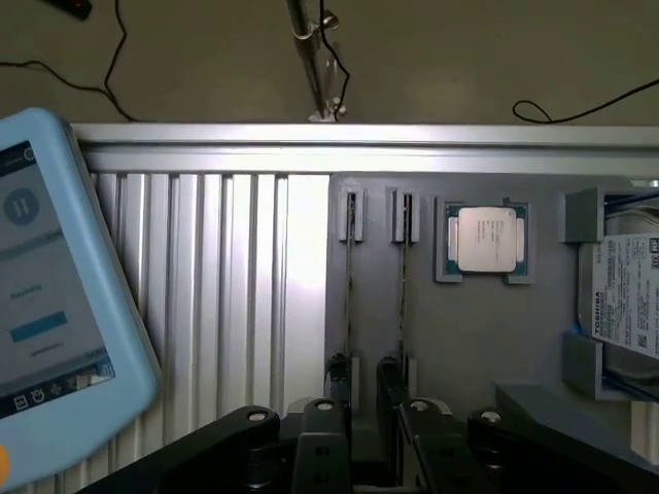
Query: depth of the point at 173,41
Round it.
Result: Approx. 45 in
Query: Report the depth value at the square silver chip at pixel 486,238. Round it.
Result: Approx. 10 in
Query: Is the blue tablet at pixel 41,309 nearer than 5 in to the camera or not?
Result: No
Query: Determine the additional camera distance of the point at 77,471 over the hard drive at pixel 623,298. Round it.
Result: Approx. 3 in
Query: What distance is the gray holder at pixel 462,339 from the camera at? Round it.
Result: Approx. 11 in
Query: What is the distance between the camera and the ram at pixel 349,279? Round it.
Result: Approx. 11 in
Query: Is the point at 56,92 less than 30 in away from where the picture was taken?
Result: No
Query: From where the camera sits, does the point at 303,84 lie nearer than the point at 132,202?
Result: No
